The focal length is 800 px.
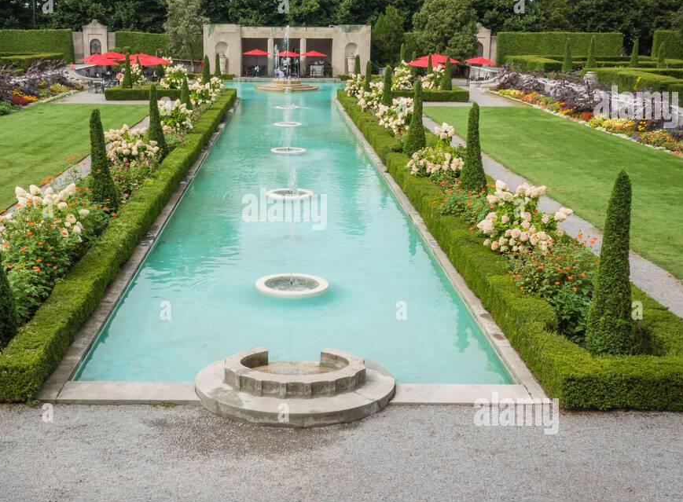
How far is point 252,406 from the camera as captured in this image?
25.8ft

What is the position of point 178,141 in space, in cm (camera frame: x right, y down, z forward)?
(-458, -307, 2221)

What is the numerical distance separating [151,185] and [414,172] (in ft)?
19.5

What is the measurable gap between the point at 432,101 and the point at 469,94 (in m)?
3.49

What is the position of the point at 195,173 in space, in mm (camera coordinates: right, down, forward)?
(-3896, -2073, 21075)

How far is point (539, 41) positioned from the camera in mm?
55800

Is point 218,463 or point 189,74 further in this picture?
point 189,74

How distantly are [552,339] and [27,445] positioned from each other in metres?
5.53

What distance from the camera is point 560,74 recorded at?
1571 inches

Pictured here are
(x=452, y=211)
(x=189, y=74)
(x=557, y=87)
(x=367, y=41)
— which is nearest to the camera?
(x=452, y=211)

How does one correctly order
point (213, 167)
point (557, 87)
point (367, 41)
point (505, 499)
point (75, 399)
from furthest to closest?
point (367, 41)
point (557, 87)
point (213, 167)
point (75, 399)
point (505, 499)

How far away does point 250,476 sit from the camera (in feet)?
22.3

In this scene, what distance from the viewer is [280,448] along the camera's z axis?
731 centimetres

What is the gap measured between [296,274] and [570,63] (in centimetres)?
3494

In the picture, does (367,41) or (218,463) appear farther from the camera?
(367,41)

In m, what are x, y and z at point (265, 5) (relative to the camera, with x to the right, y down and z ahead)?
(-5.81, -18.63, 60.40)

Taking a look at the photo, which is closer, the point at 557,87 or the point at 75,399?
the point at 75,399

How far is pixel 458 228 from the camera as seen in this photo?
13.7 m

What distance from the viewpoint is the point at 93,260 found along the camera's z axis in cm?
1158

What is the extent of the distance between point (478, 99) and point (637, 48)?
84.1 feet

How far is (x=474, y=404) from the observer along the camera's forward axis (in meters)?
8.34

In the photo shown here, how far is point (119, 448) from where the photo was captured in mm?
7166

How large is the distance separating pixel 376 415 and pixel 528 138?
2030cm
